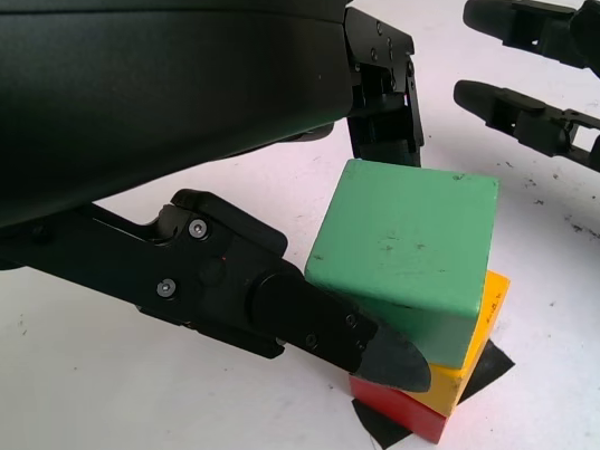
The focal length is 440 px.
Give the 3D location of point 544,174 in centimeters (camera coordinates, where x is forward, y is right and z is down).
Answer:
(28.4, 16.3, -3.3)

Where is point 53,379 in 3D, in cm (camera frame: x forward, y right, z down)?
(26.4, -14.6, 9.1)

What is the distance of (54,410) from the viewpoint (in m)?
0.255

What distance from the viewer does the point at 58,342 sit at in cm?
27.5

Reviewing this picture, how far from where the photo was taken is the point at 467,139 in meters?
0.308

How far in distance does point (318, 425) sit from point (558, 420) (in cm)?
12.0

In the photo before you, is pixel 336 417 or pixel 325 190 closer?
pixel 336 417

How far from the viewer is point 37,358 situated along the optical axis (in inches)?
10.71

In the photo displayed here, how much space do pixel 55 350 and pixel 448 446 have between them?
0.765ft

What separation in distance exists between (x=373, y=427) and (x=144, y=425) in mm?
125

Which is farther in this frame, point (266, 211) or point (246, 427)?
point (266, 211)

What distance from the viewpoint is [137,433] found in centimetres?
24.3

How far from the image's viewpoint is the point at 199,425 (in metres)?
0.241

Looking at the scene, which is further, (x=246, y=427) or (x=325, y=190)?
(x=325, y=190)

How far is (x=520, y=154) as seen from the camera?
0.295 metres

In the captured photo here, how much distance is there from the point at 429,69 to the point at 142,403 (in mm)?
311

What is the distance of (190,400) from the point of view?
24.8 cm

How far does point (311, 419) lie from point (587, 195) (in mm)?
219

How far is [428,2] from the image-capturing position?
0.384 m

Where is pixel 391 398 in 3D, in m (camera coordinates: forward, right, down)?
(0.203, 0.043, 0.080)

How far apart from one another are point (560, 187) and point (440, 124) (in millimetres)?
91
